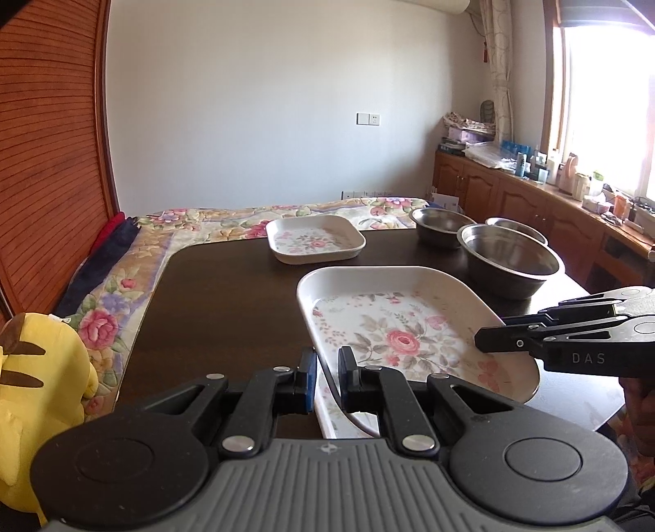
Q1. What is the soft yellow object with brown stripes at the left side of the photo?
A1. A plush toy

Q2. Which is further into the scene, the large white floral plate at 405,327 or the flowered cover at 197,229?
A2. The flowered cover

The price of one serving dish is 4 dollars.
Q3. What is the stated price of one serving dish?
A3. 4 dollars

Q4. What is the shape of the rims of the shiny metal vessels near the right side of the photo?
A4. Round

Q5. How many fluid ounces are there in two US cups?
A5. 16 fluid ounces

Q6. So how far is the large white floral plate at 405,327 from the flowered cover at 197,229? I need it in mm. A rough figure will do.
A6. 1169 millimeters

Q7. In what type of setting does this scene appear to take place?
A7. An indoor room in a home

